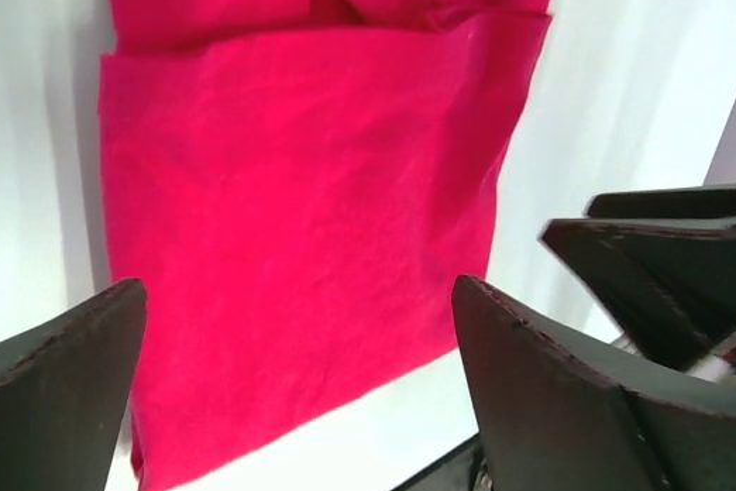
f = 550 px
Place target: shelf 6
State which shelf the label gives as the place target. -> Shelf 6
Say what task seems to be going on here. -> Folding or handling fabric
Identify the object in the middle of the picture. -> It is a piece of bright pinkish-red cloth.
Does the TCP fall short of the spot near (x=299, y=233) after 20 cm along its heading? Answer yes or no. -> No
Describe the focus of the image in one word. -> Blurry
